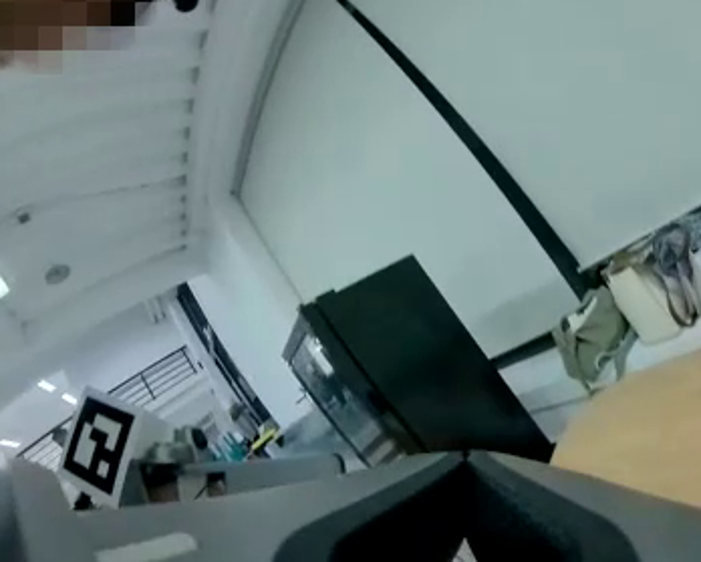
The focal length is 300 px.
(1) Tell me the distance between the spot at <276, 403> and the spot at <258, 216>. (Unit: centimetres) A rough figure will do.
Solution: 224 centimetres
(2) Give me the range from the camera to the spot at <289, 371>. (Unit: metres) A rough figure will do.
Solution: 2.77 metres
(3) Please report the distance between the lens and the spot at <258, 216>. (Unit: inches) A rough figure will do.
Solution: 98 inches
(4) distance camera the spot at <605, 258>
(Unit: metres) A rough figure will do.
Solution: 0.80 metres
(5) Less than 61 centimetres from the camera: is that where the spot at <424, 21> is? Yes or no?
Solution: No
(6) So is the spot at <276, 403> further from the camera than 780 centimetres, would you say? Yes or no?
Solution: No
